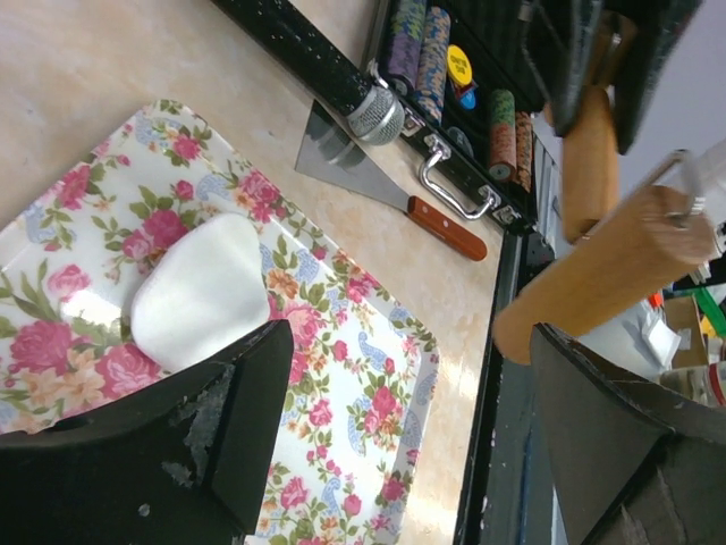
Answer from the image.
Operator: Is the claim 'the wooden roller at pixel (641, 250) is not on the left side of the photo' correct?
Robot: yes
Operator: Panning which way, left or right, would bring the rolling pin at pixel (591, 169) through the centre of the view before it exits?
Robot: right
